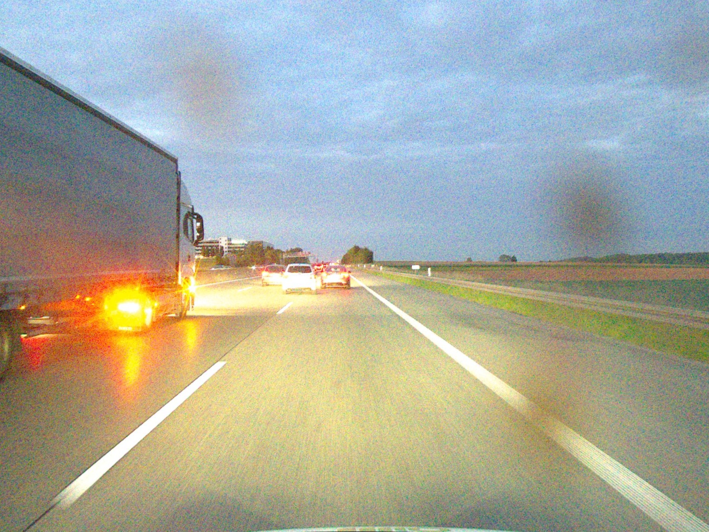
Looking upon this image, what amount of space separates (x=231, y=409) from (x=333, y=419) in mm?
1151

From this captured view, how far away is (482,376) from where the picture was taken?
983cm

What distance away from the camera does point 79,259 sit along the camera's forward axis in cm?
1146

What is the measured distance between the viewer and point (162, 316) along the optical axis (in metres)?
17.3

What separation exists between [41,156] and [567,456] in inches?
312

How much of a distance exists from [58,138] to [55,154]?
0.94 ft

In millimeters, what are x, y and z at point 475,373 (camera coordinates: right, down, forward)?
(1695, 1434, 10024)

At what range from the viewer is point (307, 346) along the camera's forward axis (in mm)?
13267

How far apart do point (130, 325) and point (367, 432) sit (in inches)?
367

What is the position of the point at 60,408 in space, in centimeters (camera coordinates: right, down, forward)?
(-304, 141, 742)

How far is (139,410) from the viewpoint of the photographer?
289 inches

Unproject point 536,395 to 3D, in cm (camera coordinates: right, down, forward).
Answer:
(214, 145, 843)

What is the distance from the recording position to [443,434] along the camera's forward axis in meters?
6.50

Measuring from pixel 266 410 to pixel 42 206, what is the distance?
4823 millimetres

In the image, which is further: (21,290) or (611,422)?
(21,290)

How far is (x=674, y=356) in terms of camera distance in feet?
39.7

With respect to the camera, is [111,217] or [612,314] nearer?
[111,217]

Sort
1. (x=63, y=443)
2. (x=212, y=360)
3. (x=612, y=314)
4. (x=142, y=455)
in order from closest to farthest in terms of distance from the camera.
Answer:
1. (x=142, y=455)
2. (x=63, y=443)
3. (x=212, y=360)
4. (x=612, y=314)

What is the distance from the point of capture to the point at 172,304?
17.9 m

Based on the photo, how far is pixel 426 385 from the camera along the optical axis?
916cm

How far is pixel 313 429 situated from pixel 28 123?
5895mm

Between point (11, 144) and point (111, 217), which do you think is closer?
point (11, 144)

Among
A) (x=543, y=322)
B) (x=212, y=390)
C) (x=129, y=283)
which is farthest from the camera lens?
(x=543, y=322)
